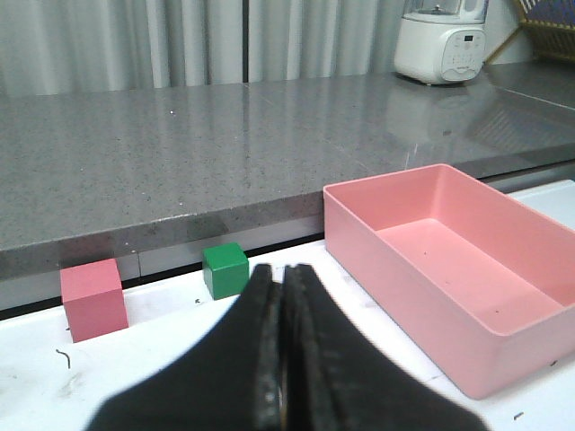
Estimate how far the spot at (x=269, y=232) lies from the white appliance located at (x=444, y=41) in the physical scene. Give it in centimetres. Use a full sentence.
As the crow flies, the white appliance located at (x=444, y=41) to the spot at (x=269, y=232) is 80.8 centimetres.

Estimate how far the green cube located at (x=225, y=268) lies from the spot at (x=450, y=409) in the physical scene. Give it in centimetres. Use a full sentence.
As the crow flies, the spot at (x=450, y=409) to the green cube located at (x=225, y=268) is 49.8 centimetres.

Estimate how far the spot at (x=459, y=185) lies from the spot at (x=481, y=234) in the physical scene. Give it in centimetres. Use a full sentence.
As the crow flies, the spot at (x=481, y=234) to the spot at (x=459, y=185) is 8.3 centimetres.

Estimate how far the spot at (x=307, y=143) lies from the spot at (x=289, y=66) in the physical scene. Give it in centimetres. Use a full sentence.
As the crow flies, the spot at (x=289, y=66) to the spot at (x=307, y=143) is 50.0 centimetres.

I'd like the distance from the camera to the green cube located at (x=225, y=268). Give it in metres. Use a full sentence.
The camera is separated from the green cube located at (x=225, y=268) by 0.544 metres.

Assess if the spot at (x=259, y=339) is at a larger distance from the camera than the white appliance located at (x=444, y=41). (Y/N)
N.

